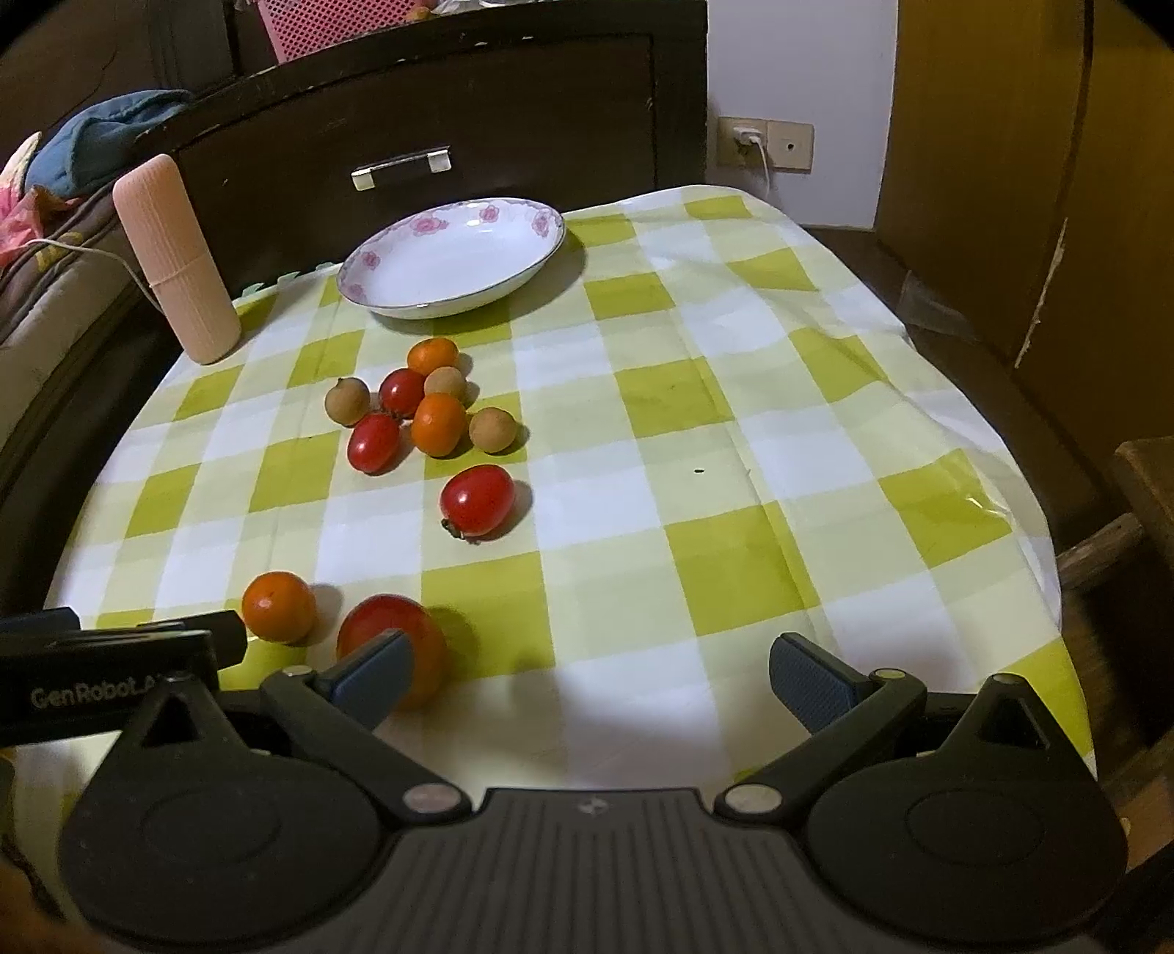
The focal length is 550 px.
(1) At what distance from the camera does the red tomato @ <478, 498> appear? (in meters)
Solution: ~0.242 m
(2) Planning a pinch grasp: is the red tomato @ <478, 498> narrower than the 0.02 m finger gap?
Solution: No
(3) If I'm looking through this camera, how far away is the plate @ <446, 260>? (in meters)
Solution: ~0.427 m
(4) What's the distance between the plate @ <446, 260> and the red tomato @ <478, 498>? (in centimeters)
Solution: ~29.0 cm
